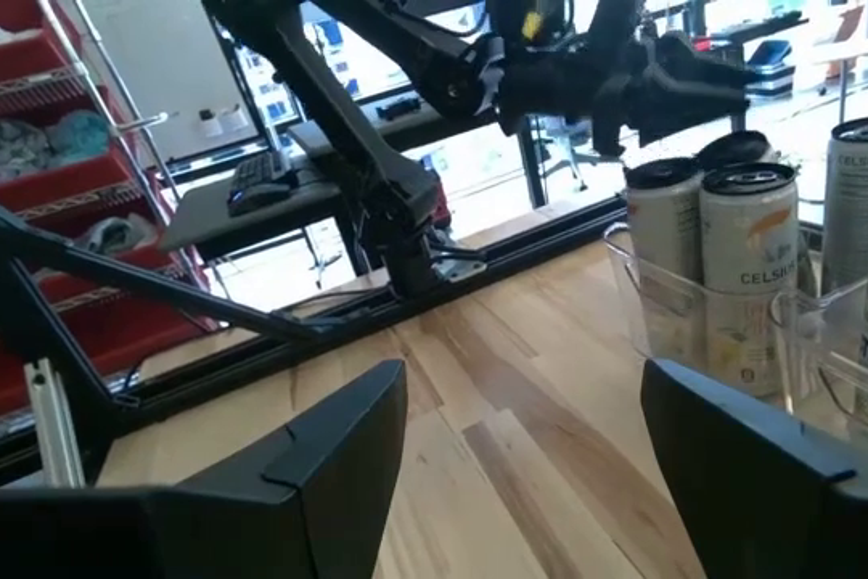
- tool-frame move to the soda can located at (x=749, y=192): Right: 15.0 cm, up: 0.0 cm and forward: 22.0 cm
